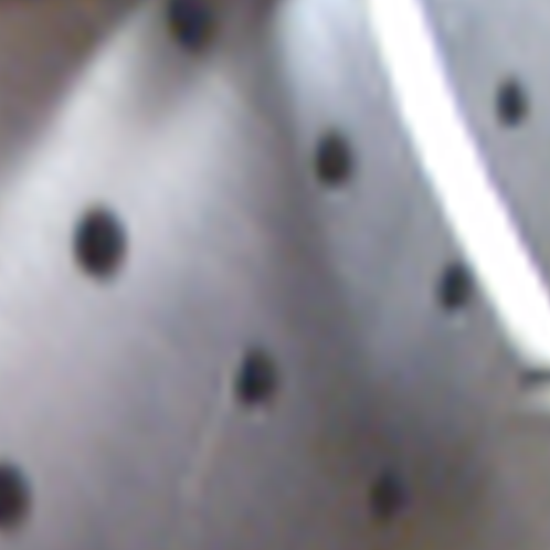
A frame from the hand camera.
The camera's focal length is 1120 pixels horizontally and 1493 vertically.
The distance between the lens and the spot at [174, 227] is 5.2 inches.
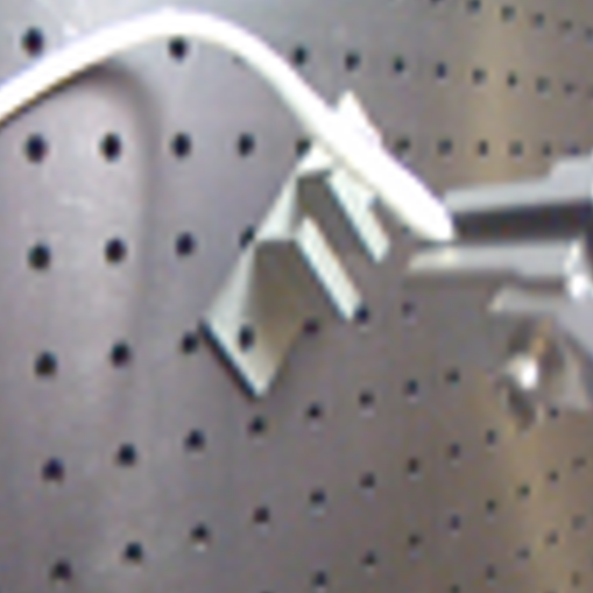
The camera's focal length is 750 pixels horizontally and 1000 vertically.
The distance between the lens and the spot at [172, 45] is 9.8 inches.
